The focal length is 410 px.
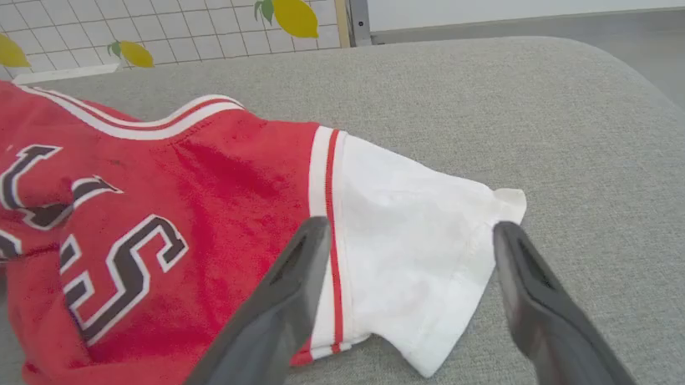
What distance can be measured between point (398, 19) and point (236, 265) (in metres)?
0.975

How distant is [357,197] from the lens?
201mm

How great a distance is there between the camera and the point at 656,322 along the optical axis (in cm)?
17.9

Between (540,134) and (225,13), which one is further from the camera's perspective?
(225,13)

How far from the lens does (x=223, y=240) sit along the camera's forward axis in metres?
0.203

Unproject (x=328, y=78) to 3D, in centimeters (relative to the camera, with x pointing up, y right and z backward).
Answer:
(9.4, -1.1, -34.5)

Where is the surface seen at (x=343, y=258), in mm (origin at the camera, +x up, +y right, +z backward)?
(-31, 1, -197)

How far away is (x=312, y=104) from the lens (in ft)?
1.038

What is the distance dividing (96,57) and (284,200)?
2.876 feet

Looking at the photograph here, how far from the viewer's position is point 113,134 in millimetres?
222

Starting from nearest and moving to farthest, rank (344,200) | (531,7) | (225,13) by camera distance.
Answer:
(344,200), (225,13), (531,7)

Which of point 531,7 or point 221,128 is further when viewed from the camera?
point 531,7

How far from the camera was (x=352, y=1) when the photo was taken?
96.5 centimetres

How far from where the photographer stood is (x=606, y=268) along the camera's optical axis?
200mm

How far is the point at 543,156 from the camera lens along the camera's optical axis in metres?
0.257

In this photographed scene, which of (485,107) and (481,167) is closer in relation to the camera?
(481,167)

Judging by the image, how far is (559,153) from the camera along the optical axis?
260 mm

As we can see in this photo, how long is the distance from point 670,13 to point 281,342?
1556 mm

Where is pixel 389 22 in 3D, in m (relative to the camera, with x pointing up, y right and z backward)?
(0.432, 0.120, -1.031)

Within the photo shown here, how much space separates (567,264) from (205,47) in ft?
2.806

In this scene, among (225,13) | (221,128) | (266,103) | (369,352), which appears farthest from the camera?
(225,13)

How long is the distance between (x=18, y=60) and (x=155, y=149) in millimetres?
906

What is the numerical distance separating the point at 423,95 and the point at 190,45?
2.335 ft
